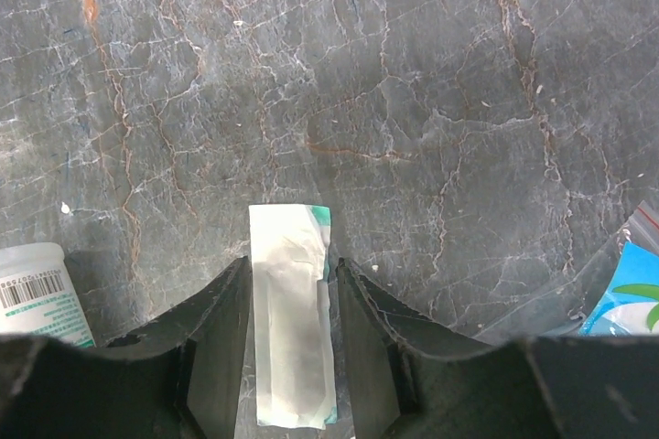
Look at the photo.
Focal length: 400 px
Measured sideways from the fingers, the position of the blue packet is 11 cm to the right.
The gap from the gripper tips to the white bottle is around 10 cm.
